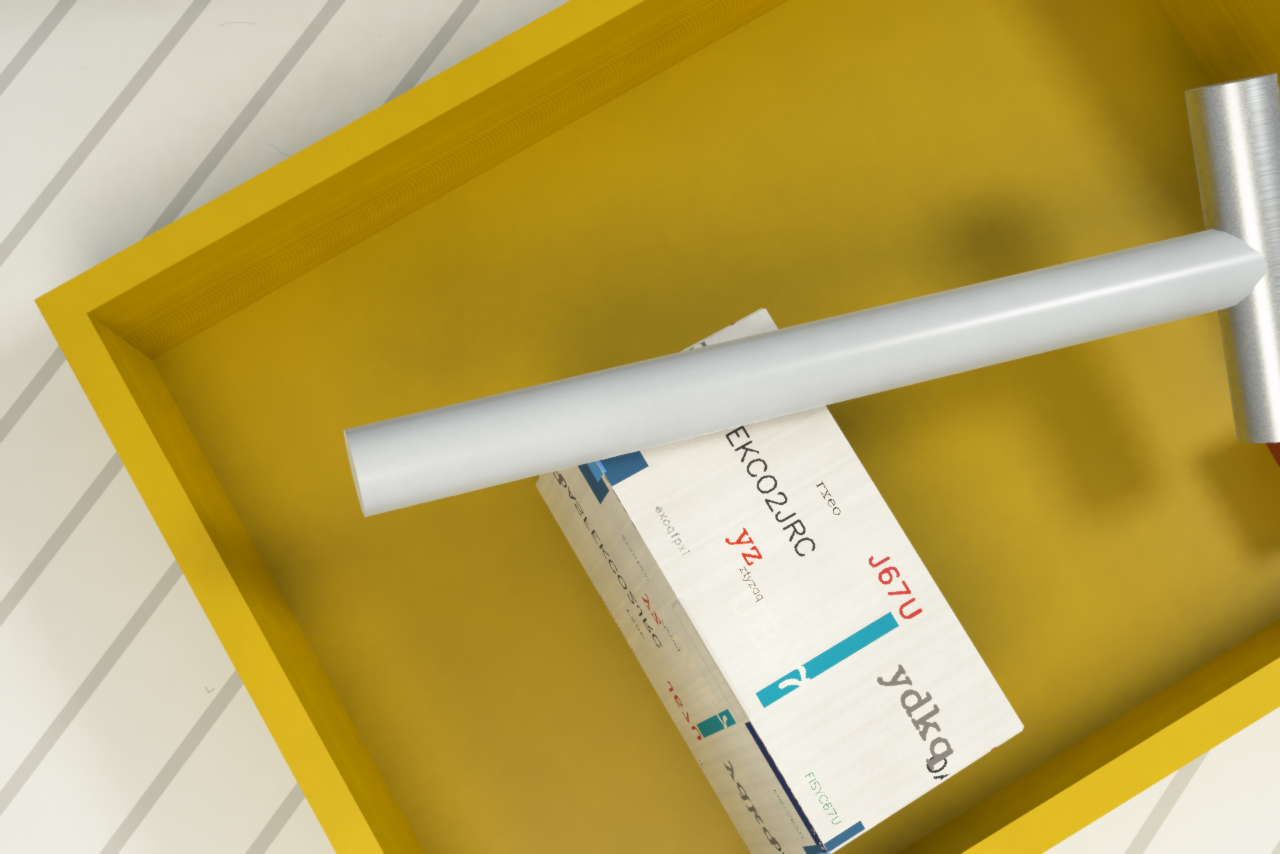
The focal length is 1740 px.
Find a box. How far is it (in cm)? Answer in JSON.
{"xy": [783, 623], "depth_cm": 49.8}
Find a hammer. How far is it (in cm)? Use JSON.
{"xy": [891, 340], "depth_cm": 50.0}
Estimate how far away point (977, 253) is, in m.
0.616
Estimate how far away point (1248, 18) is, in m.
0.580
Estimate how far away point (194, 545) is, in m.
0.529
